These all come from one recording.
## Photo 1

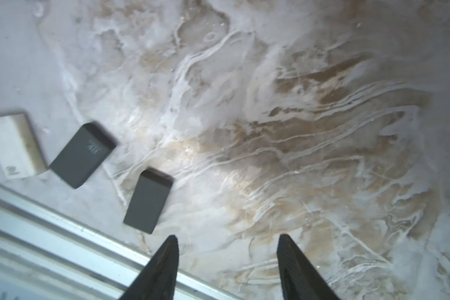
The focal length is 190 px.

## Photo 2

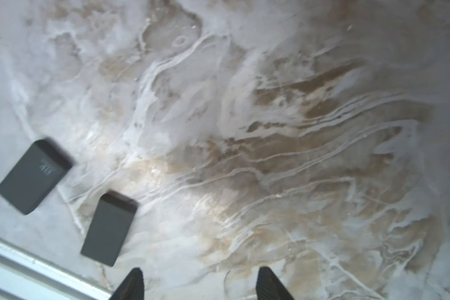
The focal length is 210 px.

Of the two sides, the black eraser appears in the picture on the left.
